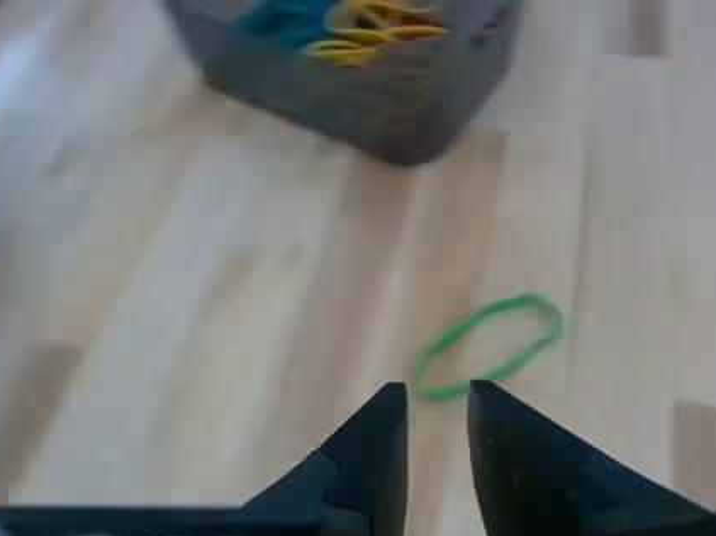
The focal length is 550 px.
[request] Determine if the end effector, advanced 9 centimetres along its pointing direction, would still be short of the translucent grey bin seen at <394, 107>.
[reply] Yes.
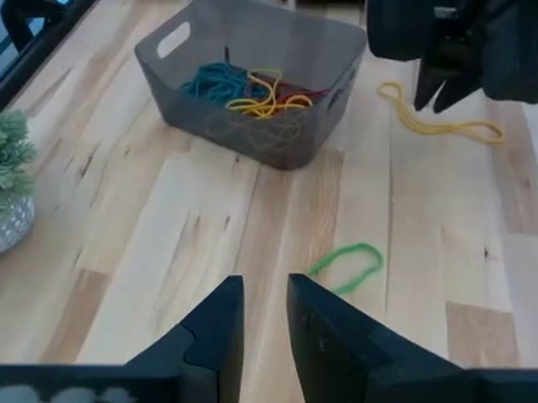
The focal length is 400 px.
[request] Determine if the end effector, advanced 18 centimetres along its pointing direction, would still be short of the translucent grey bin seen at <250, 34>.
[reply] Yes.
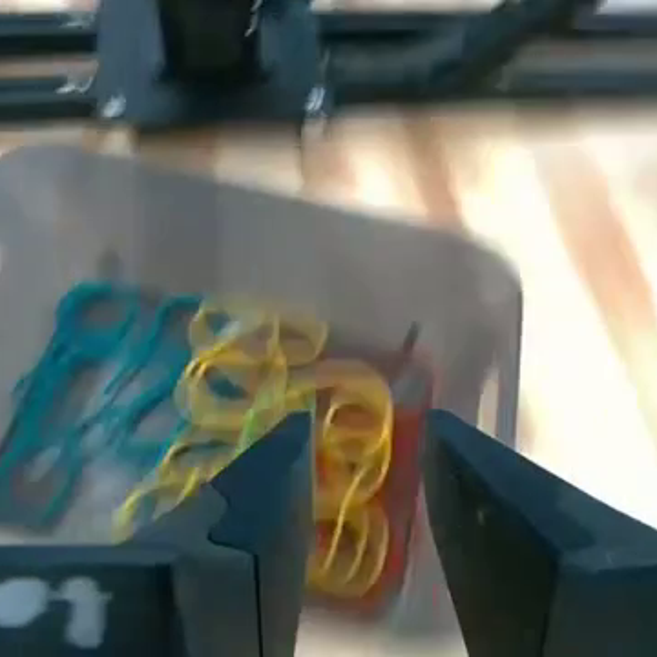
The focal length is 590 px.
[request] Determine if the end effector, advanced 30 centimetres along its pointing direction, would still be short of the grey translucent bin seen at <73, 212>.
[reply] No.
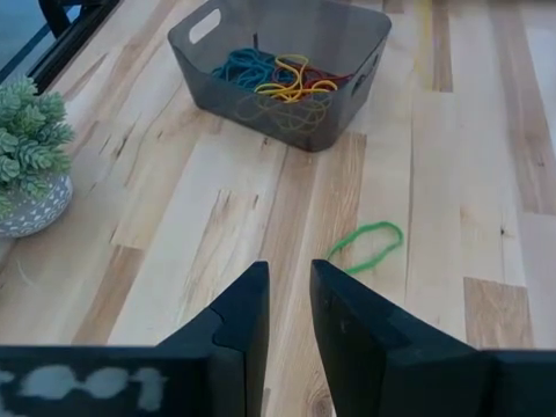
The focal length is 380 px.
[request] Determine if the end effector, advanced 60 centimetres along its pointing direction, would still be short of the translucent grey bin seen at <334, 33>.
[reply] No.
